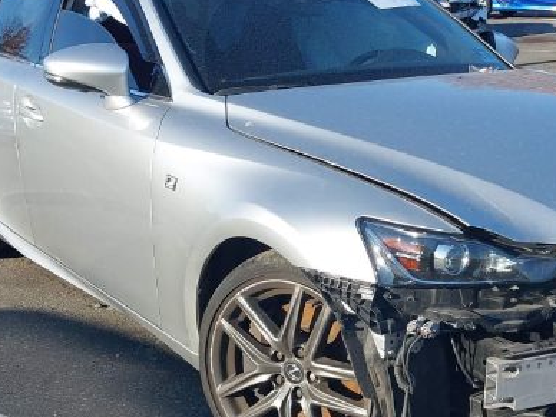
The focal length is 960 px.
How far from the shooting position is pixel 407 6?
441 cm

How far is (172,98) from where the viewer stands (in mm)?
3529

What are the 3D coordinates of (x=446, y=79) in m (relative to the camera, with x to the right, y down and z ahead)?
(0.67, -0.51, 3.79)

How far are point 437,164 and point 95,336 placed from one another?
7.22 feet

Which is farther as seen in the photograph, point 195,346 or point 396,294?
point 195,346

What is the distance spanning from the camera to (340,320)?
267cm

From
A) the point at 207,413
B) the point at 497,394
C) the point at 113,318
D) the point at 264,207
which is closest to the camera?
the point at 497,394

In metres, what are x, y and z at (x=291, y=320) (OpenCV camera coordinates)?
(0.04, 0.34, 2.93)

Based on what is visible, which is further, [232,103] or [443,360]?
[232,103]

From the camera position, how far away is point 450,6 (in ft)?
49.6

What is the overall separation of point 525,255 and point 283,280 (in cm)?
74

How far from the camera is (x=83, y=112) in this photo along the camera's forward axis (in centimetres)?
390

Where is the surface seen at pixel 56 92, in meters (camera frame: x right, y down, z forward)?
(-0.93, -0.49, 4.13)

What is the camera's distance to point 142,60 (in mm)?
3752

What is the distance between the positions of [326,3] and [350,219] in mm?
1672

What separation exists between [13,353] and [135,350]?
544 mm

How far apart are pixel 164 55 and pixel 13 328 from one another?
5.51 ft

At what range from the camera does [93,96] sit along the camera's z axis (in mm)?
3869

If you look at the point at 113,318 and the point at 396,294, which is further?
the point at 113,318

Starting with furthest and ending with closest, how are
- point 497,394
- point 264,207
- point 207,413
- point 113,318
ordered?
point 113,318 > point 207,413 > point 264,207 > point 497,394

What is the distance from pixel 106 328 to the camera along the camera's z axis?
14.9 feet

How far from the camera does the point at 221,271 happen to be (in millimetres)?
3239

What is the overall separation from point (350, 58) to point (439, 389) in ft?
5.59
